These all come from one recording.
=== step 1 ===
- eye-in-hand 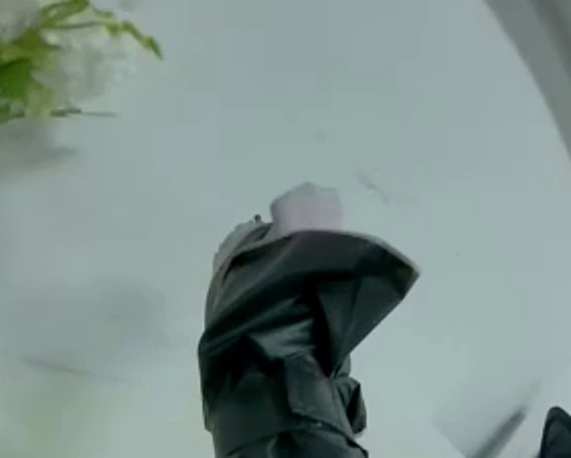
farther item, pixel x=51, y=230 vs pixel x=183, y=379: Pixel x=183, y=379.
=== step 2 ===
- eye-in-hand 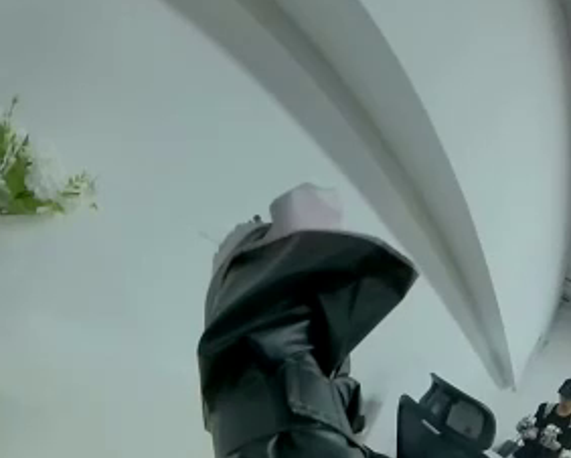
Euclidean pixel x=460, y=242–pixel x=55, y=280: 114.6cm.
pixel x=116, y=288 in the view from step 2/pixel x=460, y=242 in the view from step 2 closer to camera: Pixel x=116, y=288 in the view from step 2.
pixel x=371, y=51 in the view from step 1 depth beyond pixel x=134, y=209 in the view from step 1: 4.6cm.
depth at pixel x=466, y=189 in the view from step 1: 36.8cm.
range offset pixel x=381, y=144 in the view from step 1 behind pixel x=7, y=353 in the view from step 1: 11.4cm.
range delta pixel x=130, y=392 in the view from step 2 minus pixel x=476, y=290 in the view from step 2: -81.0cm.
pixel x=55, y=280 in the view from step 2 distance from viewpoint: 40.7cm.
